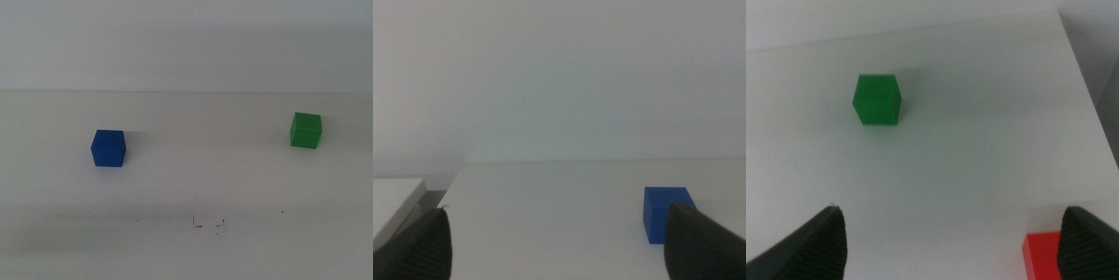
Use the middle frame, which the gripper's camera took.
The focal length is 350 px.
1. What depth would a depth sensor at the camera report for the point at <551, 211>?
49.5 centimeters
2. how much further is the point at <743, 205> than the point at <569, 244> from the cam
7.2 centimeters
3. Can you tell how far the point at <511, 97> is from the camera?
60.5 centimeters
4. how far apart the point at <743, 205> and the point at <551, 211>
26.6 centimeters
5. From the point at <495, 20>, how far is the point at <569, 244>?
36.3 centimeters
6. Figure out the depth difference between the point at <401, 152> and the closer point at <495, 20>
9.1 centimeters
7. Find the depth of the point at <693, 166>.
61.5 centimeters
